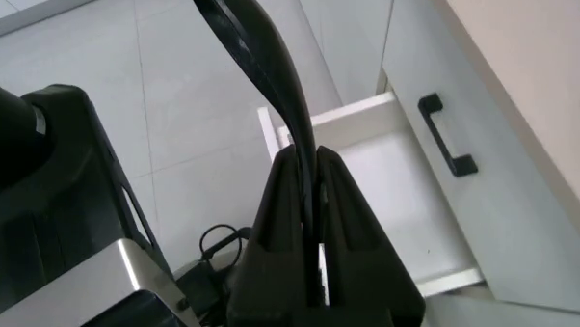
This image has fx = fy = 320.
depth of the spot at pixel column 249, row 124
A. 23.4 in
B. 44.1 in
B
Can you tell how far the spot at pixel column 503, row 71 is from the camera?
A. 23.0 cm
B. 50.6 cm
A
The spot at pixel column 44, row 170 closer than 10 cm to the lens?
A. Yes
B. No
B
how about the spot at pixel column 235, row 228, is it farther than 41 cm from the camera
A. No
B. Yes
B
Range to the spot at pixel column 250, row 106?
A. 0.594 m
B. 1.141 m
B
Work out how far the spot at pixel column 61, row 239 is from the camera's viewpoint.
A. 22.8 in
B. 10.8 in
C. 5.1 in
B
